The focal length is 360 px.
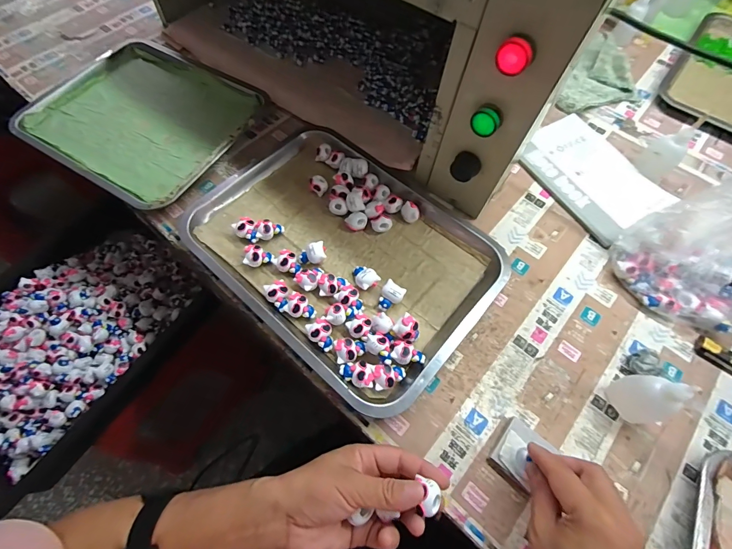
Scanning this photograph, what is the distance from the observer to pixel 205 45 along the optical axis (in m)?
0.611

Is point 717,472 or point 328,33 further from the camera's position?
point 328,33

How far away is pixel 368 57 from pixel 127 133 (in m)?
0.393

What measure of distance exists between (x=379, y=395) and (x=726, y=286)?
424 millimetres

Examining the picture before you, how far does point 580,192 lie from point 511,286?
0.590 feet

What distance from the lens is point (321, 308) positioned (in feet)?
1.357

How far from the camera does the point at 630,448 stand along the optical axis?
0.382m

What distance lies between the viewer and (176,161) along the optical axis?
496 millimetres

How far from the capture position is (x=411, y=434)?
1.201ft

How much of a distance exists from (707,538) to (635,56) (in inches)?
27.83

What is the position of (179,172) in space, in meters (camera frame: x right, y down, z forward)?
(-0.267, -0.145, 0.497)

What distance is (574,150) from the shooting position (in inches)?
21.44

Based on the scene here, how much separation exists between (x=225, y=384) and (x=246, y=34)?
74.1 centimetres

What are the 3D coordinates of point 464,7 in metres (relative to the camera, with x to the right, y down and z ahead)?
(0.083, -0.227, 0.310)

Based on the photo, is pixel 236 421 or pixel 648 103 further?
pixel 236 421

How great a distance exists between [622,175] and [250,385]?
0.887m

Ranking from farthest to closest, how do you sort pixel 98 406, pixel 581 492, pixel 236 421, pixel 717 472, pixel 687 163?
1. pixel 236 421
2. pixel 687 163
3. pixel 98 406
4. pixel 717 472
5. pixel 581 492

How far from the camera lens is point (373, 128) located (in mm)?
529

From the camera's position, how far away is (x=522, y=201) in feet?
1.670

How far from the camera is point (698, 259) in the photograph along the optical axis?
0.436m

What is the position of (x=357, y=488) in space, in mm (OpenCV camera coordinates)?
(-7, 164, 279)

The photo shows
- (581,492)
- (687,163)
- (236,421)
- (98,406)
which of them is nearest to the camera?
(581,492)
